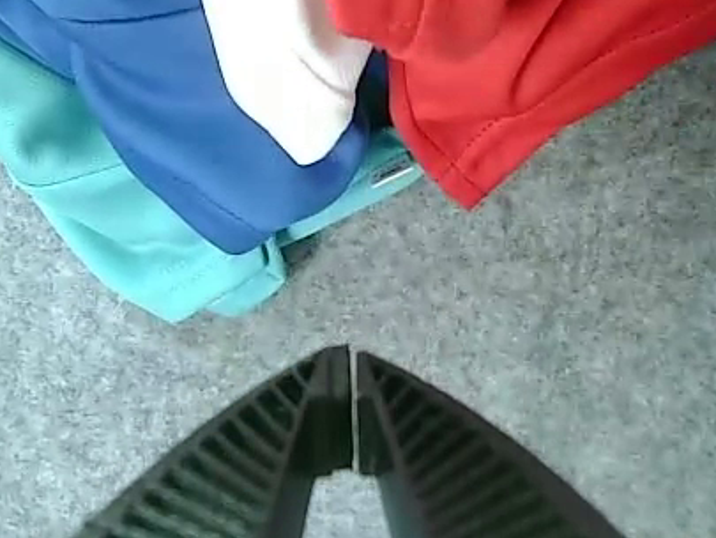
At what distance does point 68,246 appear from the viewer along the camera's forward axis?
274mm

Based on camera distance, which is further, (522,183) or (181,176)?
(522,183)

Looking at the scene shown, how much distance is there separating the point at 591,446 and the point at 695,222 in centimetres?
7.7

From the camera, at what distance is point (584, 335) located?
248 mm

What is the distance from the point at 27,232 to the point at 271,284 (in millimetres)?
107

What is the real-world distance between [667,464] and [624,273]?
60mm

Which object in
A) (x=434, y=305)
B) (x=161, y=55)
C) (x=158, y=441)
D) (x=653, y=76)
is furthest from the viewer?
(x=158, y=441)

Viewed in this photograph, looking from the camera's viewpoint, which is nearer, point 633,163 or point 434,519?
point 434,519

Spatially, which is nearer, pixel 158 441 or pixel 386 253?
pixel 386 253

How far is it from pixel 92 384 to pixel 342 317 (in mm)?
101

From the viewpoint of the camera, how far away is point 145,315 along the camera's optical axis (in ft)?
0.957

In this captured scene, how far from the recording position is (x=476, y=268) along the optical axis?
254 mm

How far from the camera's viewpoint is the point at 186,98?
0.692 feet

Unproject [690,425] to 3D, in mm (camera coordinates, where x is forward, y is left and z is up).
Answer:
(240, -100, -47)

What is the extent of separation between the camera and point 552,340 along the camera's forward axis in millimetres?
251

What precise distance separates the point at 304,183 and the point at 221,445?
11.3 cm

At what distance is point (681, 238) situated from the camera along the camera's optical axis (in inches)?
9.23

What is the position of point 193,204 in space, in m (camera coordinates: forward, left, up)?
(0.221, 0.045, 0.018)

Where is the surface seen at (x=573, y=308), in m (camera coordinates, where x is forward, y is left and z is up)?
(0.248, -0.068, -0.012)

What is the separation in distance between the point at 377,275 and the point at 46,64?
11.7cm

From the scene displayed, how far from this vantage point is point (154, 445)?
0.298 m

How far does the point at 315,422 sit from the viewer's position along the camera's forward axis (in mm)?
121

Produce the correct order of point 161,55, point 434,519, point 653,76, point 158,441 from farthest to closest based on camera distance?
point 158,441 > point 653,76 > point 161,55 > point 434,519
